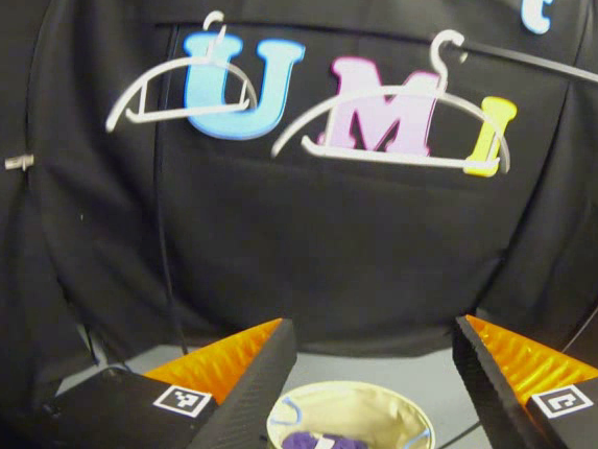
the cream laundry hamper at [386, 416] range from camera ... 707 mm
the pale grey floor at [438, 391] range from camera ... 1159 mm
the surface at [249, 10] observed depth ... 705 mm
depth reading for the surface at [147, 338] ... 1245 mm
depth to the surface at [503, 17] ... 689 mm
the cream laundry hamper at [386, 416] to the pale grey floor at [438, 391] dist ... 619 mm
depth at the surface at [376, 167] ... 936 mm
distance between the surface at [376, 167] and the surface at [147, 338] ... 1194 mm
